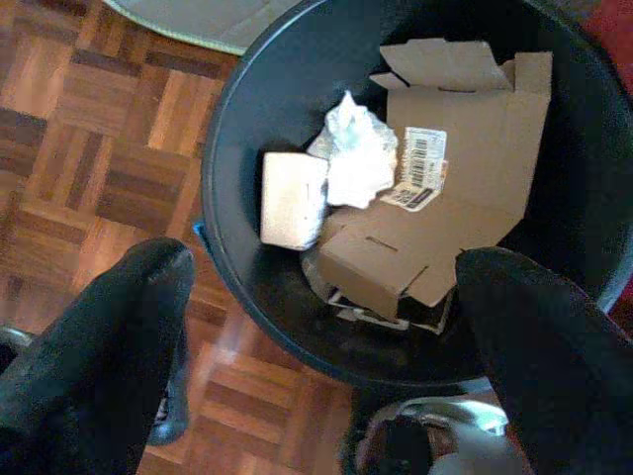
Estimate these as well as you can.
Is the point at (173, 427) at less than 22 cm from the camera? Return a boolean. False
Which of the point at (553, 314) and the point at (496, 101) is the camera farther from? point at (496, 101)
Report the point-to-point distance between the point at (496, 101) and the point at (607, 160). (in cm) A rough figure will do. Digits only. 10
